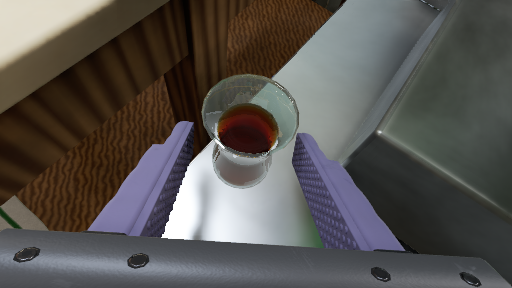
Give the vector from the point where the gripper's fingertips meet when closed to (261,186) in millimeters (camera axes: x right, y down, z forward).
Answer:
(13, 36, 37)

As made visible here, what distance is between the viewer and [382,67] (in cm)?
32.4

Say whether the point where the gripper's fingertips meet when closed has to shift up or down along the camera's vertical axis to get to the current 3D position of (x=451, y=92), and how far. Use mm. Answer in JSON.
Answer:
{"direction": "up", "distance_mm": 33}

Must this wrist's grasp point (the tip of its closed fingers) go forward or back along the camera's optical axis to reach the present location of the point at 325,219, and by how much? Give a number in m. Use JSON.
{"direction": "back", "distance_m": 0.075}

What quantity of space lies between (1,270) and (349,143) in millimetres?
249

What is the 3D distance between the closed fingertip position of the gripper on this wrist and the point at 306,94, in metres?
0.115

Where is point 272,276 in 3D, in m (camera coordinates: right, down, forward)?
(0.004, 0.031, 0.068)

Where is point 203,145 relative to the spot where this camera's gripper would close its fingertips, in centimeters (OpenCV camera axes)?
(-9.9, 0.4, 39.3)

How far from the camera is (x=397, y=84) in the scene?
0.735 feet

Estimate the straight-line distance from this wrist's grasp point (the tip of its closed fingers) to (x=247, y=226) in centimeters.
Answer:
6.8

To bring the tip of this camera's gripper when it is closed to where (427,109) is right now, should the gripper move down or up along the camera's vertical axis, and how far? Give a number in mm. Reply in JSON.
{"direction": "up", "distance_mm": 21}

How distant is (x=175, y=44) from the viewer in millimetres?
339

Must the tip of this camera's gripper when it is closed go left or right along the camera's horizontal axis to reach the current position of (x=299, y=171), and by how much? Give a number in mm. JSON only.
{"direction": "right", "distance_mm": 36}

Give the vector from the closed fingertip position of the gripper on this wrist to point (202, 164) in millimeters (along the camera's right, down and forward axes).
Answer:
(-37, 18, 39)

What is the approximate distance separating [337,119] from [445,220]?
0.129 m

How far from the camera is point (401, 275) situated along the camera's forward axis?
7.4cm

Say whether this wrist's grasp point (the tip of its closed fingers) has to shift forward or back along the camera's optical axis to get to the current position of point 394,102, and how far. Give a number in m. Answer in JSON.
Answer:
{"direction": "back", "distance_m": 0.027}

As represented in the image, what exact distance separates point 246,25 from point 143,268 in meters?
1.171

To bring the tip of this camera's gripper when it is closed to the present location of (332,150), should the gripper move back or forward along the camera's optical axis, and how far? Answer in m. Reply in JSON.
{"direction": "forward", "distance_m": 0.061}

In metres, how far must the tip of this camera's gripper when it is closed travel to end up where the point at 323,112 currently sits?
0.112
